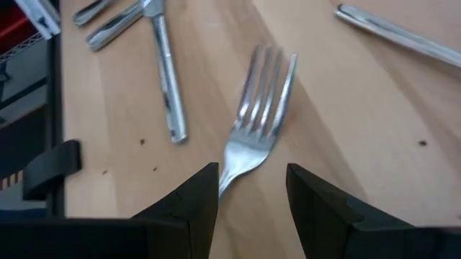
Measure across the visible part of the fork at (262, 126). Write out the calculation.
True size ≈ 2.8 cm
Endpoints: (236, 119), (279, 132)
Size in pixels = √((279 - 236)² + (132 - 119)²) = 45 px
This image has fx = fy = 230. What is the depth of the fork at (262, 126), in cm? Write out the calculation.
Distance = focal length × true size / size in pixels = 230 × 2.8 / 45 = 14.3 cm
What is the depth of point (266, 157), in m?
0.133
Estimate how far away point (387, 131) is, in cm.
11.6
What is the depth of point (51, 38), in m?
0.253
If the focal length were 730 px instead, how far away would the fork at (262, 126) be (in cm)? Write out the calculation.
Distance = focal length × true size / size in pixels = 730 × 2.8 / 45 = 45.4 cm
